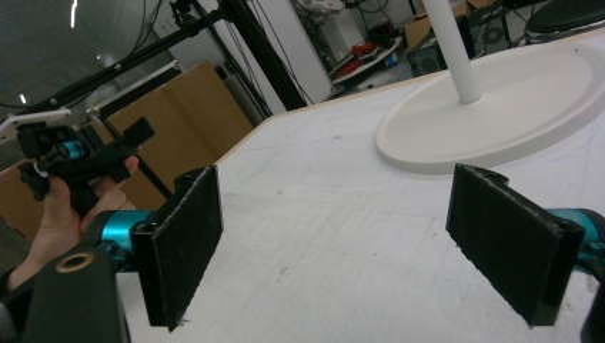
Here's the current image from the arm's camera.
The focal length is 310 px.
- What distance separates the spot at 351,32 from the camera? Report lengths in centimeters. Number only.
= 301.9
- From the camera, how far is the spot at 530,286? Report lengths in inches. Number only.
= 2.6
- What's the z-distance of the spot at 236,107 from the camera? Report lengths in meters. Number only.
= 2.188
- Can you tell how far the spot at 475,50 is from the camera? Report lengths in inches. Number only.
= 60.3
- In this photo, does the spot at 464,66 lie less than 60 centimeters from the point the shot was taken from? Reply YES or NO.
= YES
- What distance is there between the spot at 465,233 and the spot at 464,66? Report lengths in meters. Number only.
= 0.257
